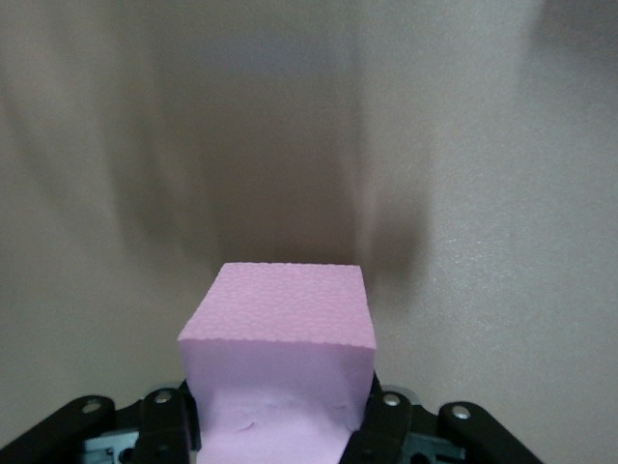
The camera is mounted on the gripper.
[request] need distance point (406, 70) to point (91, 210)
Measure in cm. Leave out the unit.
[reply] 16.3
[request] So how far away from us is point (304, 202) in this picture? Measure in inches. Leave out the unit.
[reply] 6.6
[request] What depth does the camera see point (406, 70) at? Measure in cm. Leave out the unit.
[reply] 14.5
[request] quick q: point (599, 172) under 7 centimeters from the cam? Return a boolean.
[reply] False
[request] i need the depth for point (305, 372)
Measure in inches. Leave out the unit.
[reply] 4.5
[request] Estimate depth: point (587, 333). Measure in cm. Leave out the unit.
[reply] 15.9
